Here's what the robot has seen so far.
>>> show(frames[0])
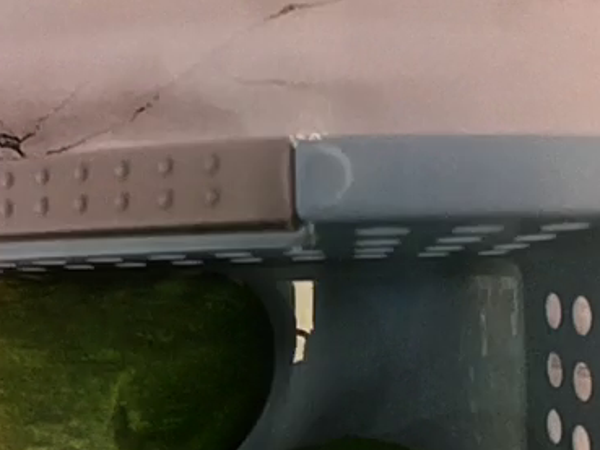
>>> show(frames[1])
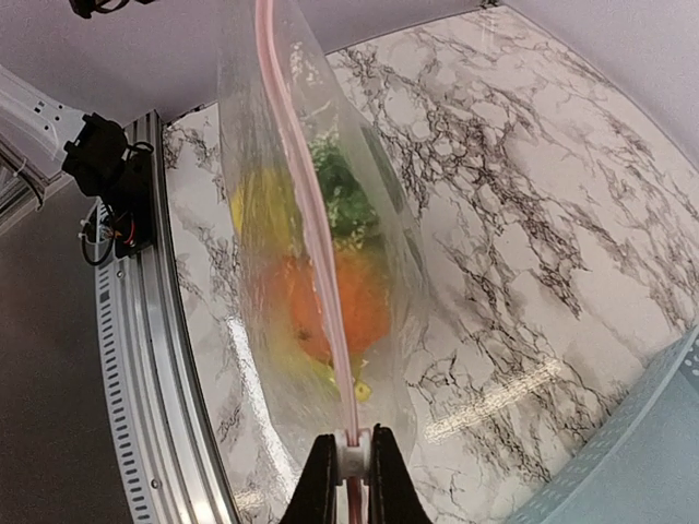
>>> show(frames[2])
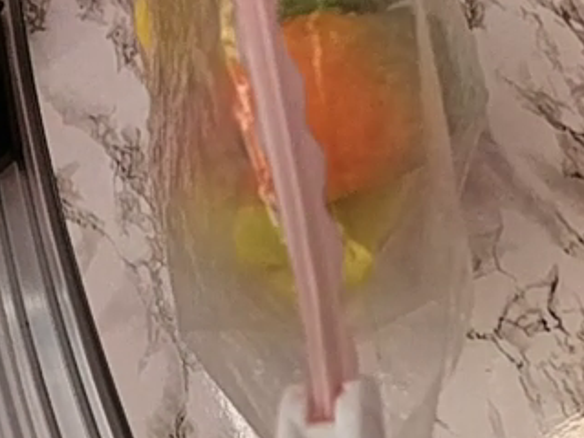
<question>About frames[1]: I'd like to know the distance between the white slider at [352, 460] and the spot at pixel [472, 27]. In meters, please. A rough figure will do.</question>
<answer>0.71 metres</answer>
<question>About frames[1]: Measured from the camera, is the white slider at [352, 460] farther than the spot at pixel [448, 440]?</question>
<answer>no</answer>
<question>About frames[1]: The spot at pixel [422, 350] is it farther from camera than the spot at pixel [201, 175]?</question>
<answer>no</answer>
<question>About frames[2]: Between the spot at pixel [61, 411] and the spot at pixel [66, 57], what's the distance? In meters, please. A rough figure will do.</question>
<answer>0.28 metres</answer>
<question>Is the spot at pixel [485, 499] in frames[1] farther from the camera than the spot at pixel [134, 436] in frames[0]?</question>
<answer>yes</answer>
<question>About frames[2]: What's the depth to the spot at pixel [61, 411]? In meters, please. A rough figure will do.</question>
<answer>0.37 metres</answer>
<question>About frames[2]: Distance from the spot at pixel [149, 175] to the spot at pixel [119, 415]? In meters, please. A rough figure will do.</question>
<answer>0.15 metres</answer>
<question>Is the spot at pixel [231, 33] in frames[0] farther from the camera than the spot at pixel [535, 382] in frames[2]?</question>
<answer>no</answer>
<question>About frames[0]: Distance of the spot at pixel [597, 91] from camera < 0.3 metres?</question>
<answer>yes</answer>
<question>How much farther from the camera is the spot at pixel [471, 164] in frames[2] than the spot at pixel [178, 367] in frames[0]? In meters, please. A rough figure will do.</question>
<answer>0.23 metres</answer>
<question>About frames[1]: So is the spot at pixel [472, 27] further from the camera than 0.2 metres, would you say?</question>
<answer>yes</answer>
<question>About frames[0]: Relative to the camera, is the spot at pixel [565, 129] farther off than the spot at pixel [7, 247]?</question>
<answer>yes</answer>
